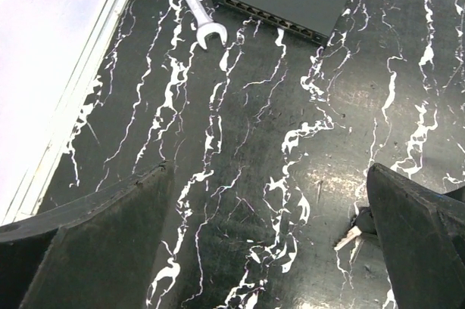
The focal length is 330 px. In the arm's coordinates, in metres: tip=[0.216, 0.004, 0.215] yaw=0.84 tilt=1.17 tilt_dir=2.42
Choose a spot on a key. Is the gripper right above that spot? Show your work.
Key: pixel (363, 226)
Spot straight below the gripper: (276, 204)
Error right in the image: about 0.090 m
Error up in the image: about -0.023 m
Image right, in the arm's axes = (cos(yaw), sin(yaw)) = (cos(0.84), sin(0.84)) = (0.667, 0.745)
Image up, in the arm's axes = (-sin(yaw), cos(yaw)) = (-0.745, 0.667)
Move = error right * image right + error up * image up = 0.090 * (0.667, 0.745) + (-0.023) * (-0.745, 0.667) = (0.077, 0.052) m
Target = tip + move = (0.216, 0.004) + (0.077, 0.052) = (0.293, 0.056) m
Length of the move = sqrt(0.077^2 + 0.052^2) = 0.093 m
Lined up (within 0.02 m)? 0.093 >= 0.02, so no
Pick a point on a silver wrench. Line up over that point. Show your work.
Silver wrench: pixel (210, 27)
Spot straight below the gripper: (276, 204)
Error right in the image: about -0.080 m
Error up in the image: about 0.210 m
Image right, in the arm's axes = (cos(yaw), sin(yaw)) = (cos(0.84), sin(0.84)) = (0.667, 0.745)
Image up, in the arm's axes = (-sin(yaw), cos(yaw)) = (-0.745, 0.667)
Move = error right * image right + error up * image up = -0.080 * (0.667, 0.745) + 0.210 * (-0.745, 0.667) = (-0.210, 0.080) m
Target = tip + move = (0.216, 0.004) + (-0.210, 0.080) = (0.006, 0.084) m
Length of the move = sqrt((-0.210)^2 + 0.080^2) = 0.225 m
Lined up already (within 0.02 m)? 0.225 >= 0.02, so no
